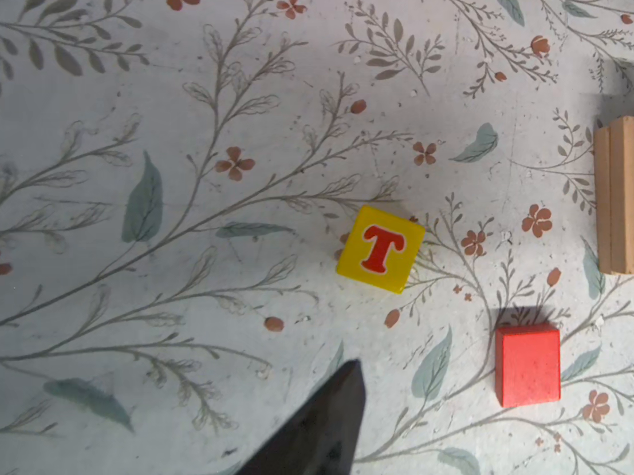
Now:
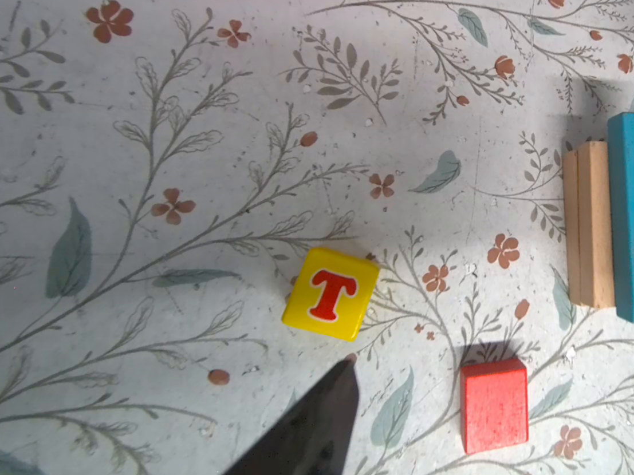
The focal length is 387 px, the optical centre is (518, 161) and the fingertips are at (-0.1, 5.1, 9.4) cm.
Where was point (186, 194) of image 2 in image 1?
[247, 153]
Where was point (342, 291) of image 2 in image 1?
[391, 246]
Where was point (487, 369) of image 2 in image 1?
[521, 331]
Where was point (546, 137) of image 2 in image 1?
[578, 114]
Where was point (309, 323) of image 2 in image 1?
[361, 274]
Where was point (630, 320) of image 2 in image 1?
out of view
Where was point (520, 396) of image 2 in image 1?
[553, 356]
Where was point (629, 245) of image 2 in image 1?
out of view
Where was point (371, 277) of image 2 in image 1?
[417, 236]
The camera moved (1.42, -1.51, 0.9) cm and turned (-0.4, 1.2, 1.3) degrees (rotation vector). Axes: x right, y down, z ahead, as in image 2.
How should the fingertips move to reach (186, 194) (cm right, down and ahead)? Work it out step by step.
Match in image 1: (247, 153)
Lens distortion: small
Corrected for the turn = (247, 153) rotated by (0.4, -1.2, -1.3) degrees = (235, 156)
Disparity in x = 235 − 186 = 49 px
Pixels from centre = 235 − 518 = -283 px
Depth = (focal length × move right − pixels from centre × move ahead) ÷ disparity = (387 × 1.42 − (-283) × 0.9) ÷ 49 = (549.54 − (-254.7)) ÷ 49 = 804.24 ÷ 49 = 16.4 cm
Right of the camera = (x − centre x) × depth ÷ focal length = (186 − 518) × 16.4 ÷ 387 = -14.1 cm
Down from the camera = (y − centre y) × depth ÷ focal length = (194 − 161) × 16.4 ÷ 387 = 1.4 cm
Offset = (right, down, depth) − fingertips = (-14.1, 1.4, 16.4) − (-0.1, 5.1, 9.4) = (-14.0, -3.7, 7.0) cm
Is that point where the fingertips would close? no
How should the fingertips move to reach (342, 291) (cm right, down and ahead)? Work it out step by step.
Match in image 1: (391, 246)
Lens distortion: small
Corrected for the turn = (391, 246) rotated by (0.4, -1.2, -1.3) degrees = (384, 247)
Disparity in y = 247 − 291 = -44 px
Pixels from centre = 247 − 161 = 86 px
Depth = (focal length × move down − pixels from centre × move ahead) ÷ disparity = (387 × (-1.51) − 86 × 0.9) ÷ (-44) = (-584.37 − 77.4) ÷ (-44) = -661.77 ÷ (-44) = 15.0 cm
Right of the camera ≈ -6.8 cm
Down from the camera ≈ 4.7 cm
Offset = (right, down, depth) − fingertips = (-6.8, 4.7, 15.0) − (-0.1, 5.1, 9.4) = (-6.7, -0.4, 5.6) cm
Is that point where the fingertips would close? no
